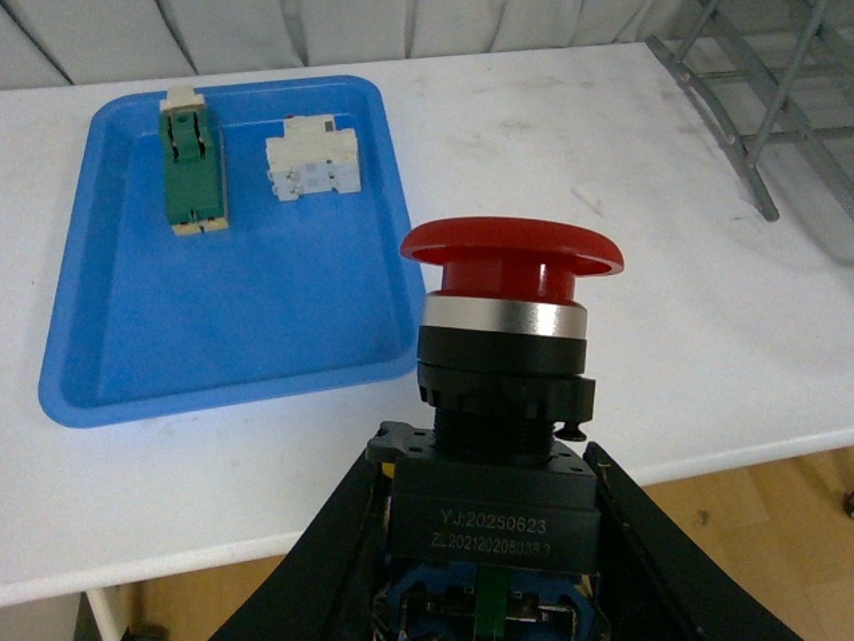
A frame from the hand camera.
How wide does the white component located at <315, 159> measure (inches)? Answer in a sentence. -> From the image, the width of the white component located at <315, 159> is estimated at 2.9 inches.
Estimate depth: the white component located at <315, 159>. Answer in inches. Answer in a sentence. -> The depth of the white component located at <315, 159> is 17.3 inches.
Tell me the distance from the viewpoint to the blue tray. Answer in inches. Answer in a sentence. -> Along the camera's viewing axis, the blue tray is 16.2 inches out.
